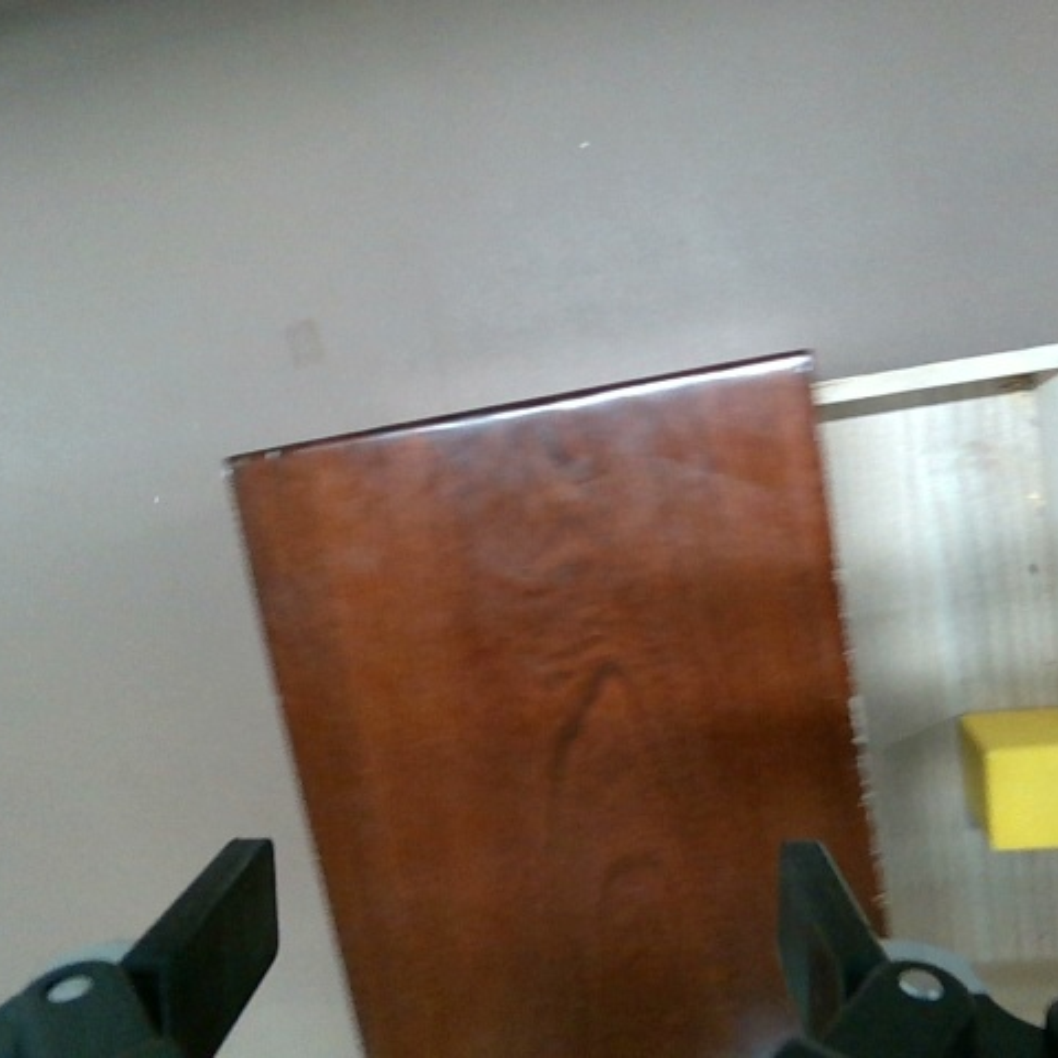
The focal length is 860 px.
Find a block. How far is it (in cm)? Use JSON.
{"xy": [1032, 761], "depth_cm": 37.9}
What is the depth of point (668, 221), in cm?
52.8
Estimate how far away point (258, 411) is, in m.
0.598
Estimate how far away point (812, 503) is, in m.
0.337
